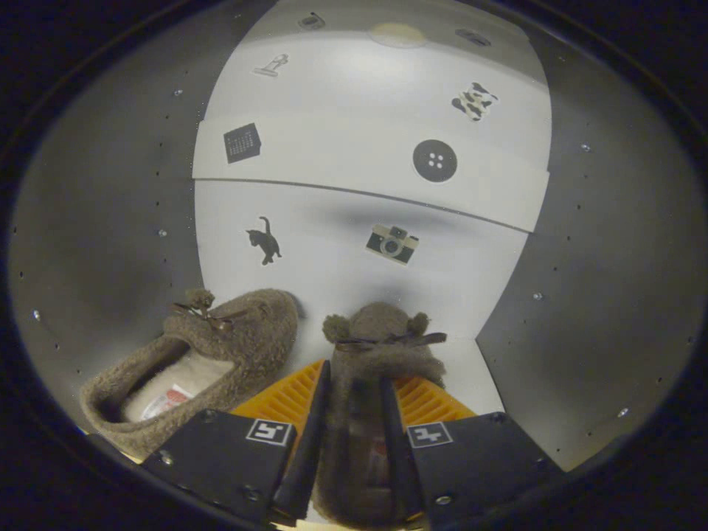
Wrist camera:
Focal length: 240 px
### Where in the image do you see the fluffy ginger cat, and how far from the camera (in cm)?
I don't see any fluffy ginger cat in this image.

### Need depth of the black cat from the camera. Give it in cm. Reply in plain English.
The black cat lies at roughly 20.8 cm from the camera.

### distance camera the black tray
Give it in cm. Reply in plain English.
The camera can't see the black tray from here.

